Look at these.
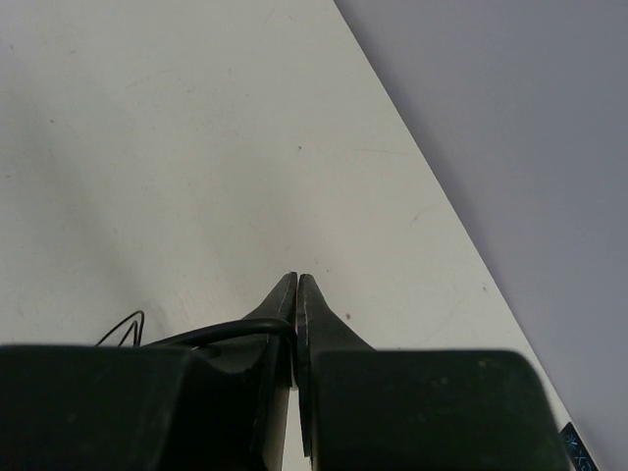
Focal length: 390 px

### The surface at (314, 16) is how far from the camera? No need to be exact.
Approx. 532 millimetres

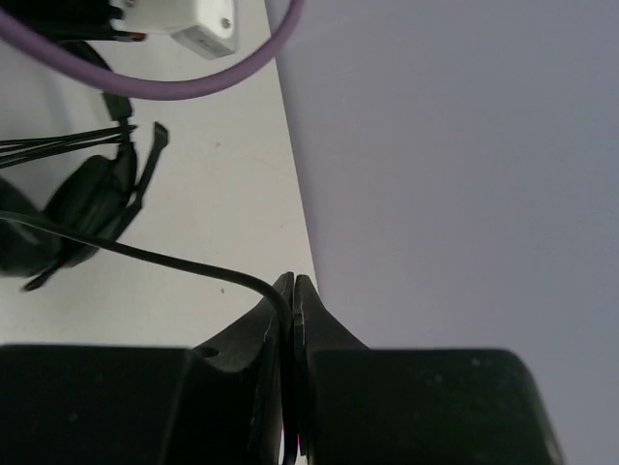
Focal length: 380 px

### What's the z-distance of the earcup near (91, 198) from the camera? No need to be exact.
Approx. 298 millimetres

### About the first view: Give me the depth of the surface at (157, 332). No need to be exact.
Approx. 359 millimetres

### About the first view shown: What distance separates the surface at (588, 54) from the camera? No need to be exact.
Approx. 341 millimetres

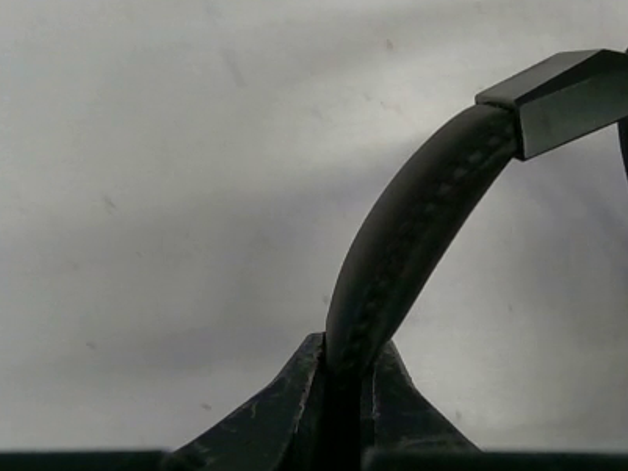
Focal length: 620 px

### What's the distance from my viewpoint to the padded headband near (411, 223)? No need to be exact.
Approx. 110 millimetres

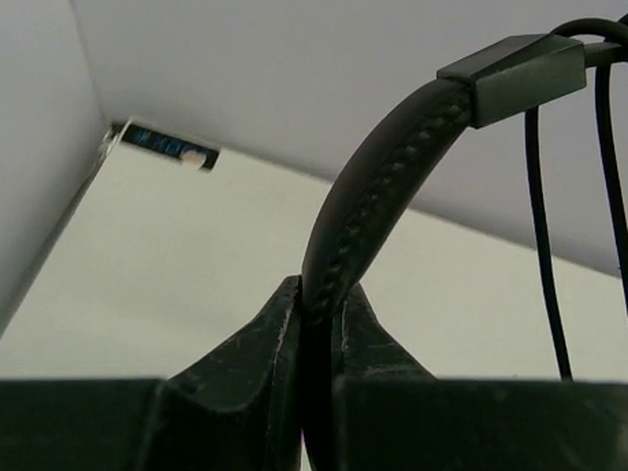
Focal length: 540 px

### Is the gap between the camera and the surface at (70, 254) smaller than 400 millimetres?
No

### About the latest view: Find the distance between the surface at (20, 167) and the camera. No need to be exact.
Approx. 510 millimetres

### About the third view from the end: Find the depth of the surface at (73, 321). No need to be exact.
Approx. 378 millimetres

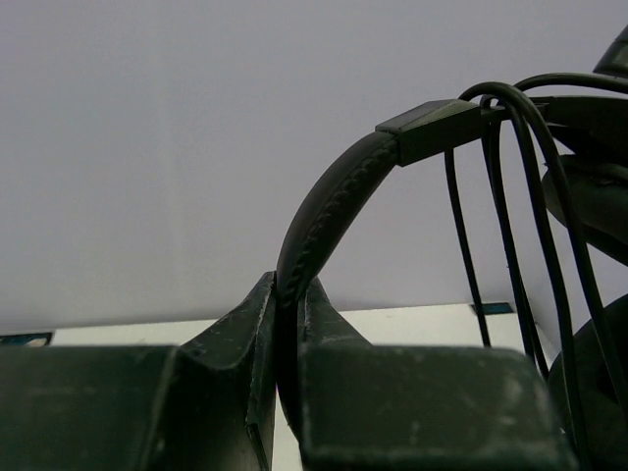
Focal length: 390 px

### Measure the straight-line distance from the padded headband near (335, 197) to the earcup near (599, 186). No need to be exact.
Approx. 86 millimetres

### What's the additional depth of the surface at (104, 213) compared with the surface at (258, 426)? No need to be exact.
Approx. 497 millimetres

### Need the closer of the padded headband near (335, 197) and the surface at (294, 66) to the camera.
The padded headband near (335, 197)

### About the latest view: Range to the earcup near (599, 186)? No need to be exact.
Approx. 121 millimetres

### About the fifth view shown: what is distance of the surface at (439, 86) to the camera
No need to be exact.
Approx. 534 millimetres

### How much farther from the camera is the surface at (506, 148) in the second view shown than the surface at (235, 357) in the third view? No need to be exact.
267 millimetres

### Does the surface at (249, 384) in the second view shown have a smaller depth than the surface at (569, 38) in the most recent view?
Yes

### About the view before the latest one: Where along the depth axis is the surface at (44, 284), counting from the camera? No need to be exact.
Approx. 545 millimetres

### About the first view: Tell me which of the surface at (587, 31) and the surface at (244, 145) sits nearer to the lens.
The surface at (587, 31)

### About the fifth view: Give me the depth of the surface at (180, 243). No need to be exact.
Approx. 643 millimetres

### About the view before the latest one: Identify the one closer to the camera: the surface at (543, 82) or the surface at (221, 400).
The surface at (221, 400)

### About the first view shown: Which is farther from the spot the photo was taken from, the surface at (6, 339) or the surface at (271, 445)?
The surface at (6, 339)

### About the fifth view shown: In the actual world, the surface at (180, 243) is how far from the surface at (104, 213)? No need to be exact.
Approx. 124 millimetres

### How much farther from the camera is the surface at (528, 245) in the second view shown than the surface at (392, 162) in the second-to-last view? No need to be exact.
400 millimetres

